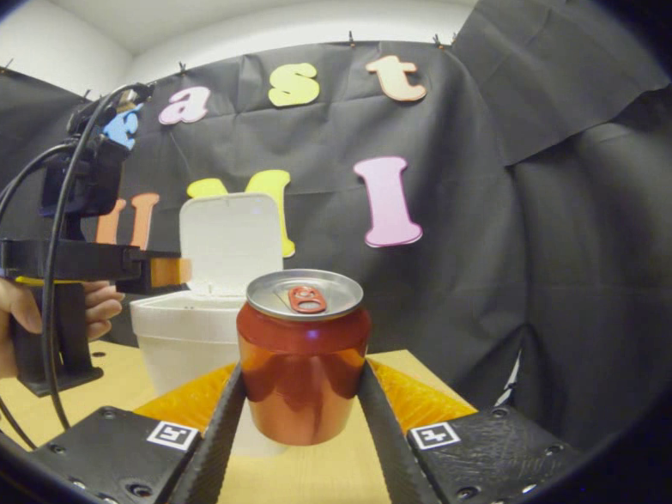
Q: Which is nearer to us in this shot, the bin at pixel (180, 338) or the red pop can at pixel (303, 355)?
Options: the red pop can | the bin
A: the red pop can
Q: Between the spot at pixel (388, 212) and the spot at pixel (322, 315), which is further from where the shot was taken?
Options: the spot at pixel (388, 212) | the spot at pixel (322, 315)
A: the spot at pixel (388, 212)
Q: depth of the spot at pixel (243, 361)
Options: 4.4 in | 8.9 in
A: 4.4 in
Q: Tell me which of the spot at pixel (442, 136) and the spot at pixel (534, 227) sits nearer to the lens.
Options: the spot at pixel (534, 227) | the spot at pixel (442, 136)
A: the spot at pixel (534, 227)
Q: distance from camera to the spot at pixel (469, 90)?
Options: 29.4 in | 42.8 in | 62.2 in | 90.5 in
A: 29.4 in
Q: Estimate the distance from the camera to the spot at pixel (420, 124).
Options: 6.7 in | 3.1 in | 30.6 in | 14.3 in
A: 30.6 in
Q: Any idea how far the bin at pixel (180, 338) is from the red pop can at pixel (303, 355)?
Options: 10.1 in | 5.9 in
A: 10.1 in
